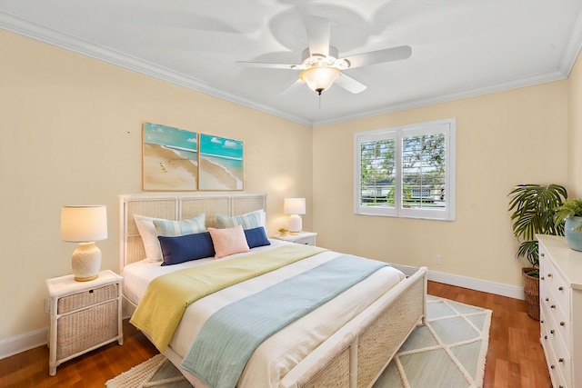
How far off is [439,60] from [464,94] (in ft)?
3.67

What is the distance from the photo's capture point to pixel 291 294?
183 cm

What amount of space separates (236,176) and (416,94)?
8.86 ft

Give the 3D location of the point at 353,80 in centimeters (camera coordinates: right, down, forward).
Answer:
(55, -100, 237)

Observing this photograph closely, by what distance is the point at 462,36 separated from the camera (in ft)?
7.50

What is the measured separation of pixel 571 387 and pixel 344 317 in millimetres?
1152

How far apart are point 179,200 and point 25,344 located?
1.72m

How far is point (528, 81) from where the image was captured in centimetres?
308

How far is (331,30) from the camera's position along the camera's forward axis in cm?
218

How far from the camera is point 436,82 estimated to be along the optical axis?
10.6ft

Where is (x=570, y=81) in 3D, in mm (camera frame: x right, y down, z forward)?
(2914, -1175, 2795)

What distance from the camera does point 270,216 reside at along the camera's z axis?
171 inches

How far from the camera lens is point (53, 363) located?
1.92 metres

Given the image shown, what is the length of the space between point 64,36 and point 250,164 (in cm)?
235

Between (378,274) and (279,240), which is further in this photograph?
(279,240)

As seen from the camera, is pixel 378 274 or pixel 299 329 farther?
pixel 378 274

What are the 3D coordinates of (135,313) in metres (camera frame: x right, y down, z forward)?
(-1.21, 0.93, 2.08)

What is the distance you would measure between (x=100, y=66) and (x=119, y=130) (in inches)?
23.6

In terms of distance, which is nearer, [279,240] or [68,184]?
[68,184]

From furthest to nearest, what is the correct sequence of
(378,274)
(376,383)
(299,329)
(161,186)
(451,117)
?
(451,117), (161,186), (378,274), (376,383), (299,329)

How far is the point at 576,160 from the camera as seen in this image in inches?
101

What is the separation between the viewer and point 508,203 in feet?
10.6

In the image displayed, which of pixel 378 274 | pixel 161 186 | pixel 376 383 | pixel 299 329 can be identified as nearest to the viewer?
pixel 299 329
